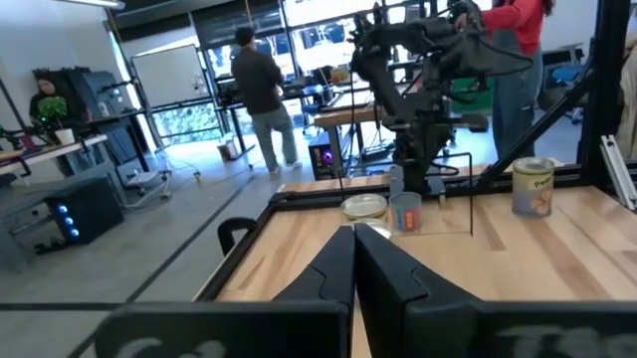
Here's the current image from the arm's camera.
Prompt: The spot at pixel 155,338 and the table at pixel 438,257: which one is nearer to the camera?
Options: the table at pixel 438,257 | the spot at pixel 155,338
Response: the spot at pixel 155,338

